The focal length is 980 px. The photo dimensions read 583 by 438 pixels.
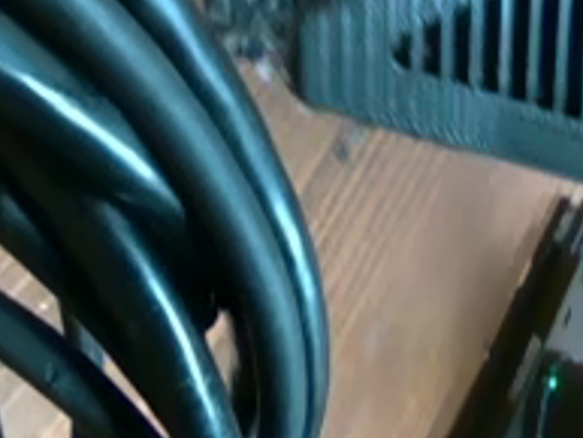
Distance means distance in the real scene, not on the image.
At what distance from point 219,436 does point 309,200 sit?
11.03 inches

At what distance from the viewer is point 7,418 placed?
0.235 m

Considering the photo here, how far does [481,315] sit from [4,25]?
473mm

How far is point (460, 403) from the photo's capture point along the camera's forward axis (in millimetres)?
498

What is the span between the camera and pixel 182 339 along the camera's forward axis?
0.217 ft

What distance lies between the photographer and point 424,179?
0.432 metres

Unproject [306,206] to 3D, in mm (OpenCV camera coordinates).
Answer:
(5, -4, 346)

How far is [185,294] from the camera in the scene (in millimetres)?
68

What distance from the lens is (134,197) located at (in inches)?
2.47

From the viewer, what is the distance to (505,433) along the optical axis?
478mm

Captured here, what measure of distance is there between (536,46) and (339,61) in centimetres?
3.1

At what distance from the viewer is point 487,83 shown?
0.505 feet

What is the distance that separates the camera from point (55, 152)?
0.060 meters

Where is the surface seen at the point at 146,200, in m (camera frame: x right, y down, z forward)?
(-0.009, -0.001, 0.063)

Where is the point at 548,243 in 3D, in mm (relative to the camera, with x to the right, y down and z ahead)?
(149, 14, 579)
